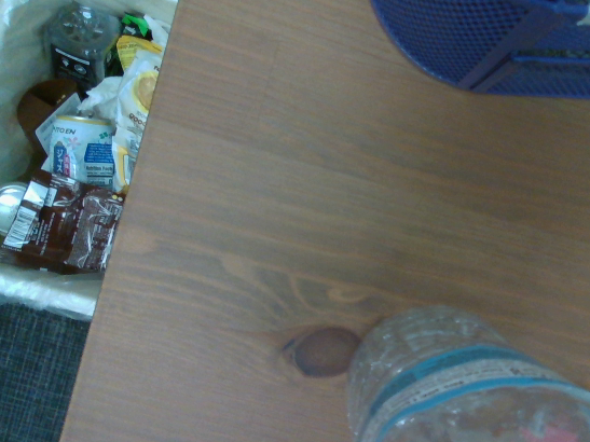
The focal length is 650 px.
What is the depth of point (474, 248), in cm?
26.9
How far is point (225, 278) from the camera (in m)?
0.264
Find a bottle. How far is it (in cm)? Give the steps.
Location: (82, 35)
Edges: (82, 5), (84, 91)
Size in pixels = sqrt((84 - 82)^2 + (91 - 5)^2) = 86 px
Actual size: about 8.5 cm
Depth = focal length * actual size / size in pixels = 650 * 8.5 / 86 = 64.2 cm
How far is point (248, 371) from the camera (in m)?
0.266
